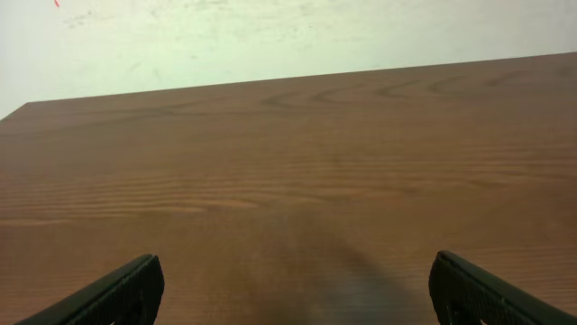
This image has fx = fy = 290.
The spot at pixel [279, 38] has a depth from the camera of 58.0 centimetres.
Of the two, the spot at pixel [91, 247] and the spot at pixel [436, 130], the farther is the spot at pixel [436, 130].
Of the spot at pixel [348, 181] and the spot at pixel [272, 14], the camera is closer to the spot at pixel [348, 181].
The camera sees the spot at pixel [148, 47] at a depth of 57.9 centimetres.
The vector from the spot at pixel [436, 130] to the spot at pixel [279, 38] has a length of 34.9 centimetres.
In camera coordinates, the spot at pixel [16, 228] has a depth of 33.0 centimetres.
